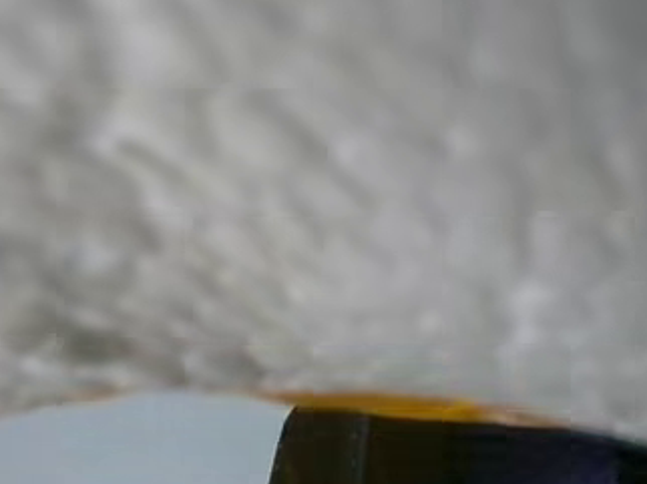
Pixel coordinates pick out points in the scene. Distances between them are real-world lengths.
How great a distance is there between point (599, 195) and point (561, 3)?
1.4 centimetres

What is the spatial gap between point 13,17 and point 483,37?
29 mm

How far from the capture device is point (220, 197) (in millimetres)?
54

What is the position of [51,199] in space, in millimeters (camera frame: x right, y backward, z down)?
(-18, -56, -3)

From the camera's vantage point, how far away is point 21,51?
52 millimetres

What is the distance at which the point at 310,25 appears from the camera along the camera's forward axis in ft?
0.154

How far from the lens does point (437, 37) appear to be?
0.154 ft

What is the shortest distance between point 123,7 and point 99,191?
0.013 m

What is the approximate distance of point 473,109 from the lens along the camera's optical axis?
0.050 meters

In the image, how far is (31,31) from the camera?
51 millimetres

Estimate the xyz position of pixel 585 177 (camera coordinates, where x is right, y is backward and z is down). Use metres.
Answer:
(0.018, -0.051, -0.004)

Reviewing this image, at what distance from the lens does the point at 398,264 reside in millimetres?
57

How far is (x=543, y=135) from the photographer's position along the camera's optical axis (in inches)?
1.99

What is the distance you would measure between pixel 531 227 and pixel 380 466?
24 millimetres

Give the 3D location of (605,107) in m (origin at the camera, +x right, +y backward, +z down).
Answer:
(0.018, -0.049, -0.009)

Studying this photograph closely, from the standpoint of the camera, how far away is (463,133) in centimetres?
5.1
